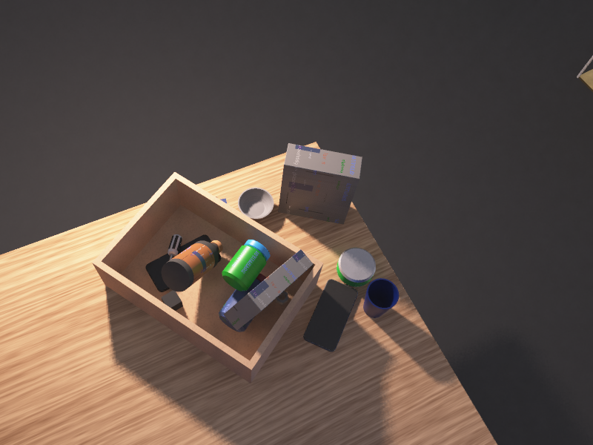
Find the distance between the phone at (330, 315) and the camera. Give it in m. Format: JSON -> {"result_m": 1.2}
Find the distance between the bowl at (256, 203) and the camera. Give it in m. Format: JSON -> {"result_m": 1.3}
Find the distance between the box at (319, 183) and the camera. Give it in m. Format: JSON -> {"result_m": 1.2}
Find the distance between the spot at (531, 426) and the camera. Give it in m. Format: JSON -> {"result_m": 1.9}
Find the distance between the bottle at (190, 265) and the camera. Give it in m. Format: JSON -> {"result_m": 1.1}
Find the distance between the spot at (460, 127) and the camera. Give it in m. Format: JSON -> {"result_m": 2.5}
